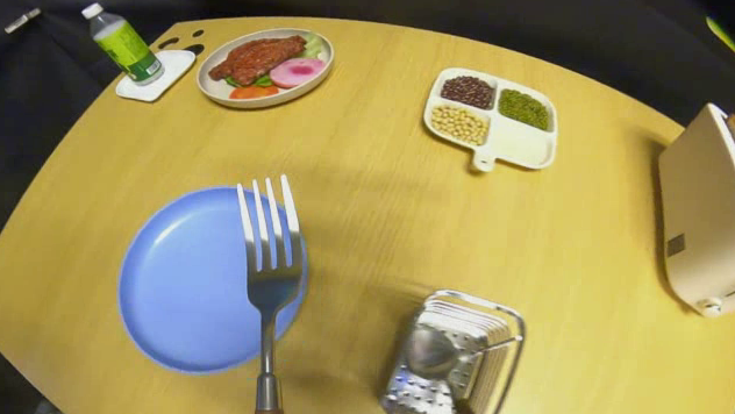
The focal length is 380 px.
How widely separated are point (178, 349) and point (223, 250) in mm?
124

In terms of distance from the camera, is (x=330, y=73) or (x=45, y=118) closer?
(x=330, y=73)

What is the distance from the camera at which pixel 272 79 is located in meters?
0.489

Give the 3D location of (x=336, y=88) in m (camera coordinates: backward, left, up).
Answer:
(-0.493, 0.032, 0.184)

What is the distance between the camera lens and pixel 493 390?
0.279 meters

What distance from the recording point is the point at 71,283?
35.6 cm

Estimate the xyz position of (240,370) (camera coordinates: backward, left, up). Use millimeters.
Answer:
(-301, 112, -169)

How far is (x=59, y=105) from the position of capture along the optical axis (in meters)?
0.736

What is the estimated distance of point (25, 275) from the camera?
14.38 inches

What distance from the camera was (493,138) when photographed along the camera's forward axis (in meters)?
0.417

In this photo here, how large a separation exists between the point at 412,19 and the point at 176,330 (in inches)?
25.38

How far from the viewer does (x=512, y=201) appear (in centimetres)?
39.0

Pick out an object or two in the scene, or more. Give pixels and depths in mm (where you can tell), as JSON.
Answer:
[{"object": "wire cutlery holder", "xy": [508, 341]}, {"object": "round wooden table", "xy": [382, 193], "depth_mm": 396}, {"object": "green bottle", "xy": [123, 44], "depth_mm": 457}, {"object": "spoon", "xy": [450, 380], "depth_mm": 284}, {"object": "fork", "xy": [271, 258]}, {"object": "white toaster", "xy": [720, 212]}]

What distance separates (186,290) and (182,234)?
7.3cm

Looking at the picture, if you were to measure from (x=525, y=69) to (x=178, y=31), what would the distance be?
0.656 metres

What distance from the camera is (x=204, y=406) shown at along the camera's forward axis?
281 millimetres

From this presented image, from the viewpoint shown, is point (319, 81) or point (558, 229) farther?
point (319, 81)

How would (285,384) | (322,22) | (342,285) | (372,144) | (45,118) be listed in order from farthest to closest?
(45,118), (322,22), (372,144), (342,285), (285,384)
